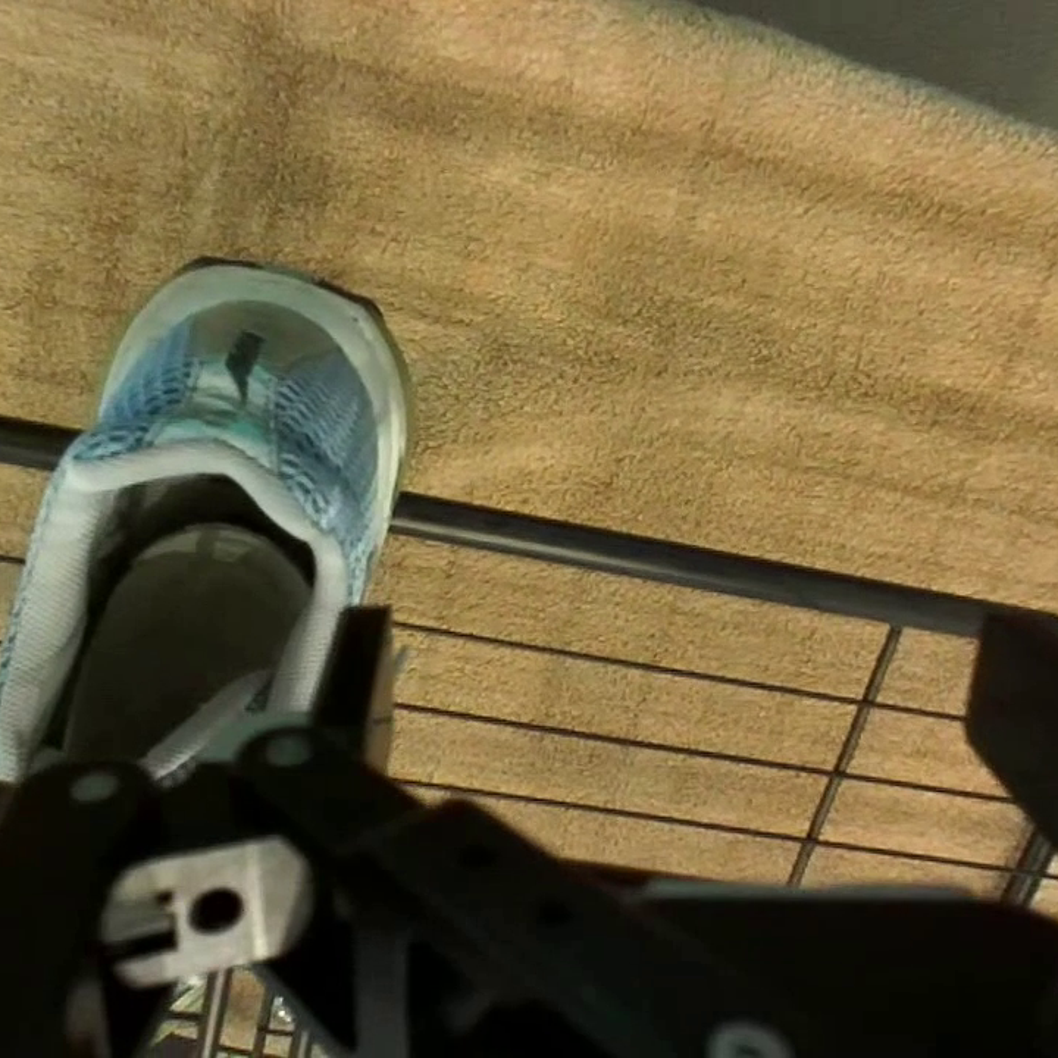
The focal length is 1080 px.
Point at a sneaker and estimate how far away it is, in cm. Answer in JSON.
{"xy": [207, 538], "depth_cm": 27.0}
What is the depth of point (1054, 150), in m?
0.455
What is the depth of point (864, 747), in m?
0.554
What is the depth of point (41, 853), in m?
0.098
